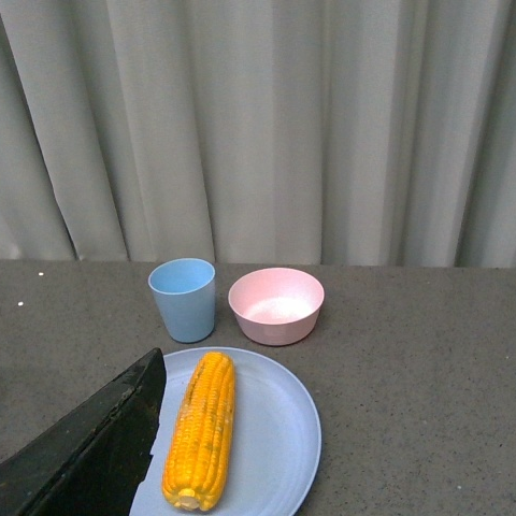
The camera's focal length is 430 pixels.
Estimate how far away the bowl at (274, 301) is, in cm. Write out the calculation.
Real size ≈ 11.3 cm
Edge pixels: (231, 306), (320, 306)
Apparent size = 320 - 231 = 89 px
Depth = focal length * real size / apparent size = 430 * 11.3 / 89 = 54.6 cm
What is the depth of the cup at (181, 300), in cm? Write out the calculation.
Real size ≈ 10.3 cm
Edge pixels: (181, 258), (181, 342)
Apparent size = 342 - 258 = 84 px
Depth = focal length * real size / apparent size = 430 * 10.3 / 84 = 52.7 cm
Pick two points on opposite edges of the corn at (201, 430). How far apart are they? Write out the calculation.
Real size ≈ 4.8 cm
Edge pixels: (175, 425), (231, 436)
Apparent size = sqrt((231 - 175)^2 + (436 - 425)^2) = 57 px
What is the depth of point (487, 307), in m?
0.583
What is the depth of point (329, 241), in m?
0.692
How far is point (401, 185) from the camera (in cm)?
64.8
